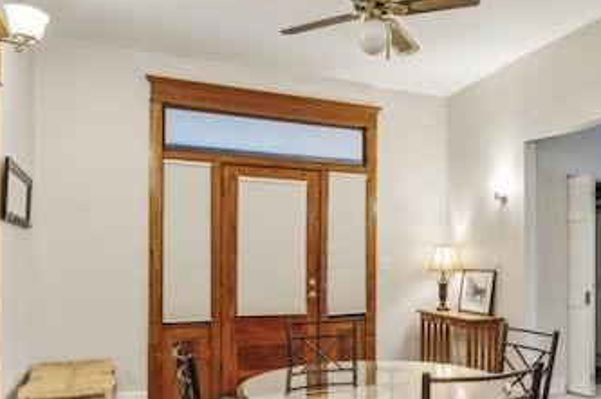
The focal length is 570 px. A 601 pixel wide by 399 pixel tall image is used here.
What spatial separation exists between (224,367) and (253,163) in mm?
1841

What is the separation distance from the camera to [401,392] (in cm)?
232

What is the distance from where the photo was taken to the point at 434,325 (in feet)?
17.6

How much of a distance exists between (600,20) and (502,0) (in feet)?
2.58

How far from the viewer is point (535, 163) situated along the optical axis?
4816mm

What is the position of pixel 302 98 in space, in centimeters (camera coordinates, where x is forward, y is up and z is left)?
(557, 93, -5)

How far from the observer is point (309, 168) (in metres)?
5.51

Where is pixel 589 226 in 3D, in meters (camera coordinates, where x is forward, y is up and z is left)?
(4.76, -0.23, -2.58)

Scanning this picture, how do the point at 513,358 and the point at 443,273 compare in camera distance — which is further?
the point at 443,273

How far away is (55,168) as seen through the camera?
193 inches

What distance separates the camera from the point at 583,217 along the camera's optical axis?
15.8ft

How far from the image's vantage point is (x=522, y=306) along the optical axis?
463cm

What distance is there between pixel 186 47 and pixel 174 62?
0.27 m

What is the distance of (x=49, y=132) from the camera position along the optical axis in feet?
16.1

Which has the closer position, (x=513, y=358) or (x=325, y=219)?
(x=513, y=358)

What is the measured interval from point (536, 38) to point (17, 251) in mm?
4046

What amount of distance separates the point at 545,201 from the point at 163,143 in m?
3.39

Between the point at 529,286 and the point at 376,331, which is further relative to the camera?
the point at 376,331

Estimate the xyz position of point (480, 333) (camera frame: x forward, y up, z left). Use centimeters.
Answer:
(481, -119, -161)

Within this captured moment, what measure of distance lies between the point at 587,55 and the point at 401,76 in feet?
5.98

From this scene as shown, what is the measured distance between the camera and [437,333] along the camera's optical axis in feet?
17.4
